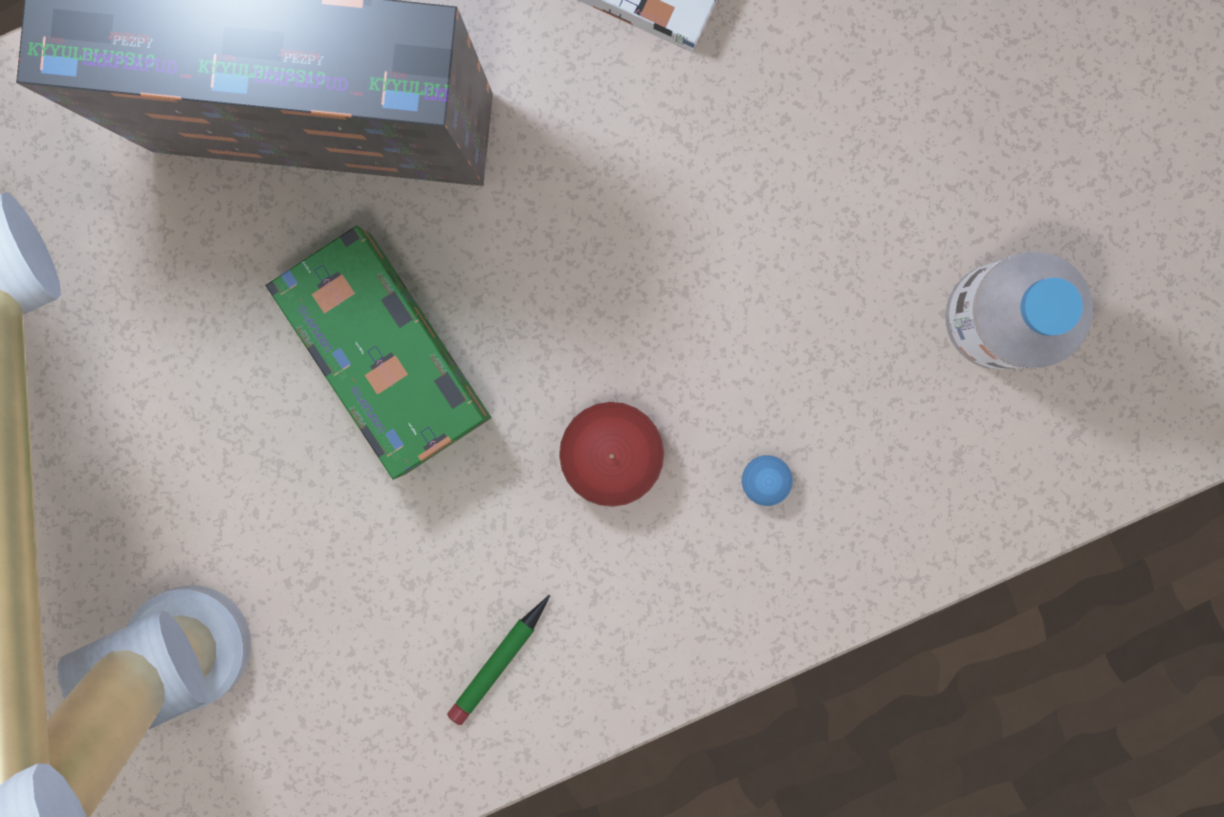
Question: Let me know the depth of the box at pixel <271, 80>.
A) 95.8 centimetres B) 209.1 centimetres C) 456.6 centimetres
Answer: A

Question: So how far away from us is the bottle at pixel <1019, 312> in this picture?
A) 163.3 centimetres B) 110.5 centimetres
Answer: B

Question: Tell me how far into the scene the marker at pixel <495, 665> sits, measured from the camera.
A) 123.5 centimetres B) 247.1 centimetres
Answer: A

Question: For the point at <419, 167> and the point at <253, 40>, which is farther from the camera?
A) the point at <419, 167> B) the point at <253, 40>
Answer: A

